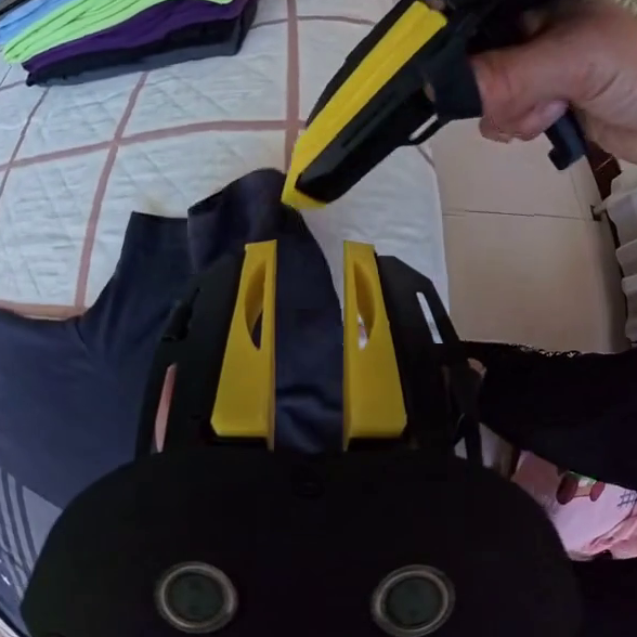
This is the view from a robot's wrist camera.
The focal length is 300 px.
The spot at pixel column 504, row 245 is more remote from the camera than the spot at pixel column 394, row 109 by 29 inches.
The camera's distance to the spot at pixel column 349, row 38 comes out to 9 inches.
Checking the spot at pixel column 521, row 322 against the spot at pixel column 249, row 268, the one with less depth is the spot at pixel column 249, row 268.
The estimated depth of the spot at pixel column 401, row 372 from the camera is 3 inches.
